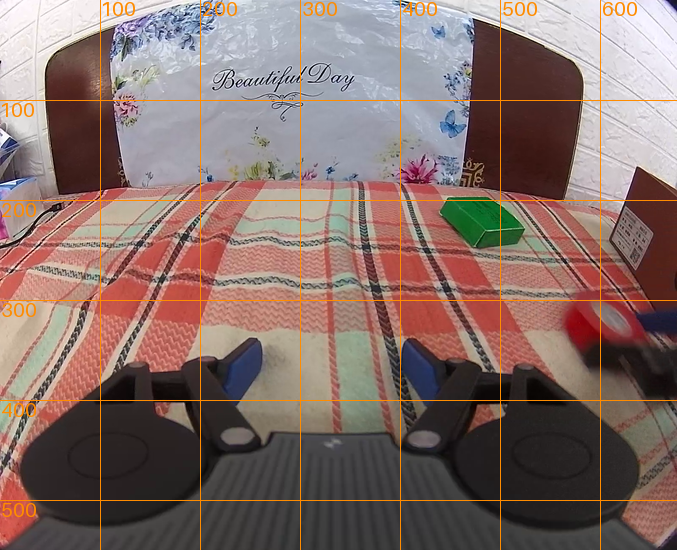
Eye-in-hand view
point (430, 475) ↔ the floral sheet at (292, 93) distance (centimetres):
37
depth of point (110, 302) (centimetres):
17
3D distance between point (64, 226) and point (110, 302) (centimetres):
19
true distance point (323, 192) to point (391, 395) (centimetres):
23
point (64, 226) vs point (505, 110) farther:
point (505, 110)
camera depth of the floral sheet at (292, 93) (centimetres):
32
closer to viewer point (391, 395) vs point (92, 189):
point (391, 395)
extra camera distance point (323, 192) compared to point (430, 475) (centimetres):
27
